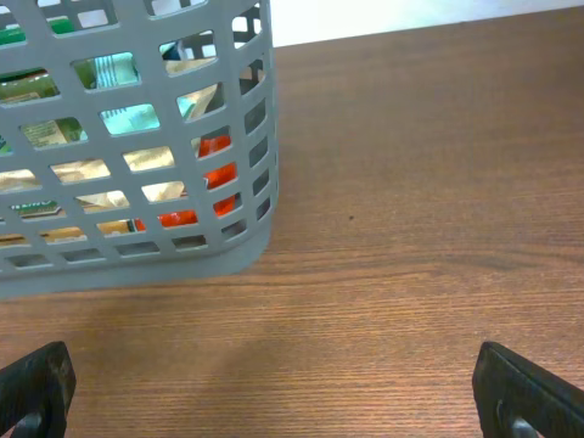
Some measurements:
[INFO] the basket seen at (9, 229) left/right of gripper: Left.
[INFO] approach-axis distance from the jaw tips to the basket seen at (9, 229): 13 cm.
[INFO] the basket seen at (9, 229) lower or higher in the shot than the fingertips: Higher.
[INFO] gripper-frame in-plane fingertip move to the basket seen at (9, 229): Left: 15 cm; down: 3 cm.
